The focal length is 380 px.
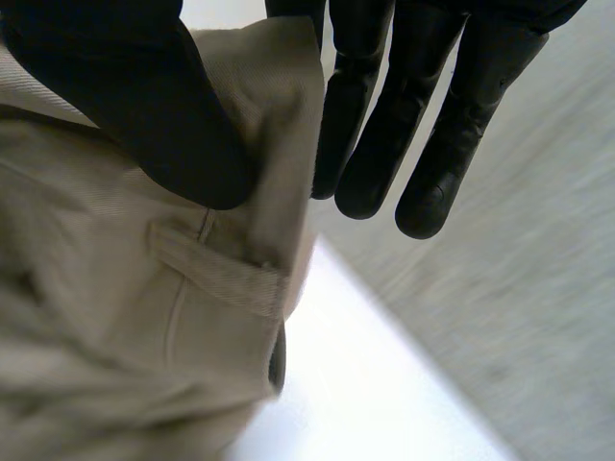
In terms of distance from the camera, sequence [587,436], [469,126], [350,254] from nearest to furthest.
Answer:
[469,126], [587,436], [350,254]

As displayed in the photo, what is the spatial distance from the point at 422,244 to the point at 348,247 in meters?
0.143

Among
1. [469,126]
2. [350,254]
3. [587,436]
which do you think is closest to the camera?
[469,126]

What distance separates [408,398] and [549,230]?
32.2 centimetres

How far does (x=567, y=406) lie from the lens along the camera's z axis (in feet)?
1.705

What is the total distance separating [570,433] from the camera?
1.689 feet

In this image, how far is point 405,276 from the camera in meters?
0.666

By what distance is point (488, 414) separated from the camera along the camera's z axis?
570 millimetres

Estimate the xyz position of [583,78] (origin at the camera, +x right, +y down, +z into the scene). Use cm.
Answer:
(41.1, -21.9, 55.1)

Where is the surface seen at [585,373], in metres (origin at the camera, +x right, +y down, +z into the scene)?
(0.385, 0.200, 0.513)

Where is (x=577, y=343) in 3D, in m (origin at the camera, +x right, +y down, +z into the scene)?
(0.380, 0.162, 0.521)

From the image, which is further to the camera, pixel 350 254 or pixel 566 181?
pixel 350 254

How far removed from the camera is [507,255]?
58.1 centimetres

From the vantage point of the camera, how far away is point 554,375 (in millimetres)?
531

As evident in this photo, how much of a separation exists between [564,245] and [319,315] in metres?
0.370

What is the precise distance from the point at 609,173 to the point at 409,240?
29.7 centimetres

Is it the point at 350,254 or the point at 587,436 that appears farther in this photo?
the point at 350,254

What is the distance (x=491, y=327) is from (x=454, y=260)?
117 mm

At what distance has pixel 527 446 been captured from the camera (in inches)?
21.23

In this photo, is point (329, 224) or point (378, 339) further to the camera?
point (329, 224)

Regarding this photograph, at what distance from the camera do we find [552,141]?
0.565 metres

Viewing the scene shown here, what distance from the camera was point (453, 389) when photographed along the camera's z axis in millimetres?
590

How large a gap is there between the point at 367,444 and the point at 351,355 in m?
0.121
